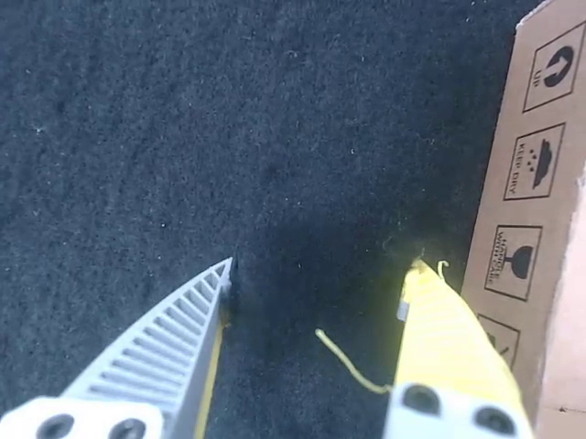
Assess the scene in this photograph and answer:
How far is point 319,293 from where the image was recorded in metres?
0.156

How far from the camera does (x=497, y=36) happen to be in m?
0.162

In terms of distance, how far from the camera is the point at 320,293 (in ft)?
0.513

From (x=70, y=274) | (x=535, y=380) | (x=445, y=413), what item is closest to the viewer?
(x=445, y=413)

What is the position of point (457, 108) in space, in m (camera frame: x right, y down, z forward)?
(0.067, -0.040, 0.160)

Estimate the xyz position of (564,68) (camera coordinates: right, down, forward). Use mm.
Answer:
(84, -43, 124)

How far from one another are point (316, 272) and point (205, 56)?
9.0cm

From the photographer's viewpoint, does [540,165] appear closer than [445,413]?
No

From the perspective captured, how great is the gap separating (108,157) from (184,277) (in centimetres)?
5.2

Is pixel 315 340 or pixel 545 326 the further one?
pixel 315 340

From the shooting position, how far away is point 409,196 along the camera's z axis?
6.25 inches

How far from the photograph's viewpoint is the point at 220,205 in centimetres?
15.4

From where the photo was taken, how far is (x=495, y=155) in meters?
0.155

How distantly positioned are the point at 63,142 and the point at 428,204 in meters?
0.137

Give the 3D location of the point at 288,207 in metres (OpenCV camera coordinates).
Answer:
(0.003, -0.002, 0.156)

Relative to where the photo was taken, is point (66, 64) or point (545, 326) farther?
point (66, 64)

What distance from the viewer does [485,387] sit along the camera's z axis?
0.083 m

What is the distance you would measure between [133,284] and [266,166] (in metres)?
0.065

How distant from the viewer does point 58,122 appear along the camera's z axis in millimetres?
151

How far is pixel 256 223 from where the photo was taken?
155mm

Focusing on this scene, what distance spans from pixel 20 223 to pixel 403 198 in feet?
0.460

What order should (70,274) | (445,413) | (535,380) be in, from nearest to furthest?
1. (445,413)
2. (535,380)
3. (70,274)

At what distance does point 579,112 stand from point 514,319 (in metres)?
0.060
